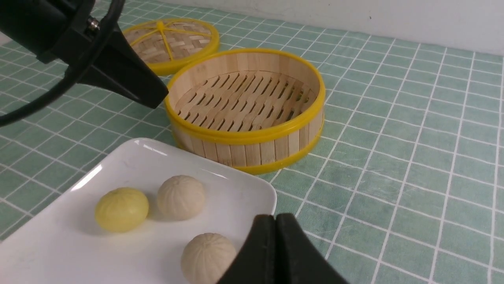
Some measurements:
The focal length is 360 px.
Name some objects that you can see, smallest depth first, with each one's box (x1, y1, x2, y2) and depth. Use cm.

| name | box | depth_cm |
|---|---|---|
| beige round bun | [181, 233, 237, 284] | 31.9 |
| yellow round bun | [94, 187, 149, 233] | 36.9 |
| beige round bun | [157, 175, 206, 220] | 37.5 |
| white tray | [0, 139, 276, 284] | 38.8 |
| bamboo steamer basket | [165, 49, 325, 174] | 52.1 |
| bamboo steamer lid | [123, 19, 219, 76] | 69.5 |

